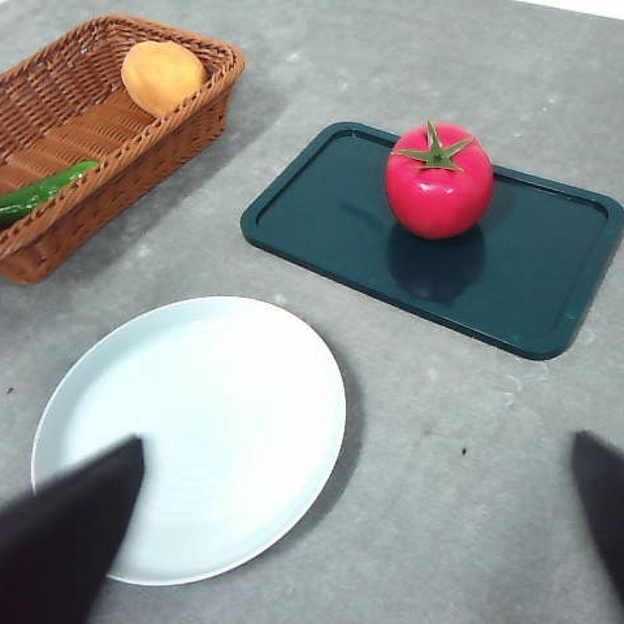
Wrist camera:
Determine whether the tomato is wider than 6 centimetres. Yes
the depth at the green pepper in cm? That's 45.1 centimetres.
